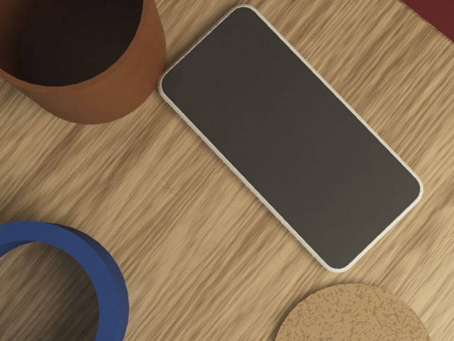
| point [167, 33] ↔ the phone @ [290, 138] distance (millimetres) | 94 |
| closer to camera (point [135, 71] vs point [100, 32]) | point [135, 71] |
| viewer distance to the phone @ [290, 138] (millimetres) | 526 |
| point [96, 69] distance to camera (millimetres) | 534 |
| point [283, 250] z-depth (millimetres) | 529 |
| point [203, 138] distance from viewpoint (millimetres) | 527 |
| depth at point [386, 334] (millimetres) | 521 |
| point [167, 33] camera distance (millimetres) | 539 |
